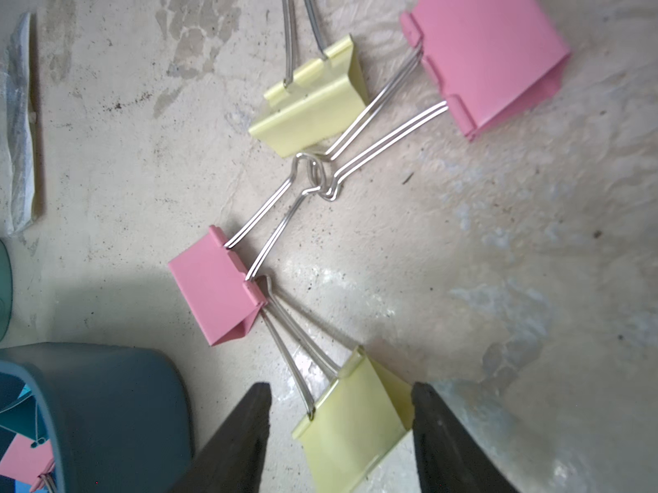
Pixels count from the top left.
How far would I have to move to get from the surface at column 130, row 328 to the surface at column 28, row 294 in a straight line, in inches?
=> 8.0 in
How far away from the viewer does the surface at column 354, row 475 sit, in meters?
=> 0.103 m
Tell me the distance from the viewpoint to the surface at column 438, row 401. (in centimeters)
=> 8.4 cm
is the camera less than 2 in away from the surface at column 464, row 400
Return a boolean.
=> False
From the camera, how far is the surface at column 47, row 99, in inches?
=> 11.7 in
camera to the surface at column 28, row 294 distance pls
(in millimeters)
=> 316 mm
